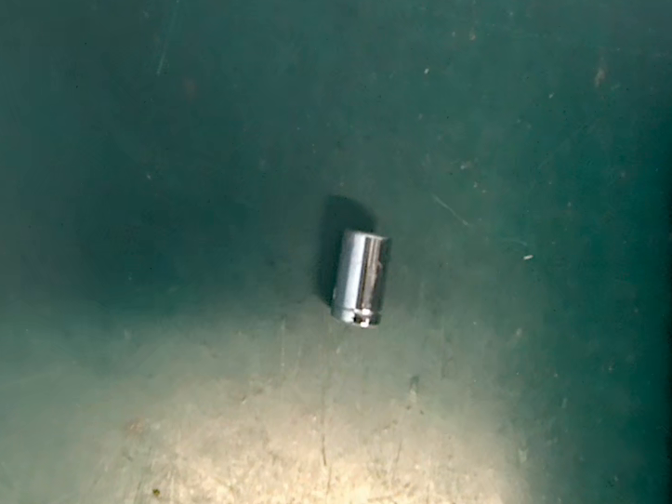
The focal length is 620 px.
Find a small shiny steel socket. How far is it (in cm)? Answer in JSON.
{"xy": [365, 248], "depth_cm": 14.9}
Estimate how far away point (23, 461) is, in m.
0.147
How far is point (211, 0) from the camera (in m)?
0.147
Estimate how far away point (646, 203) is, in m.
0.168
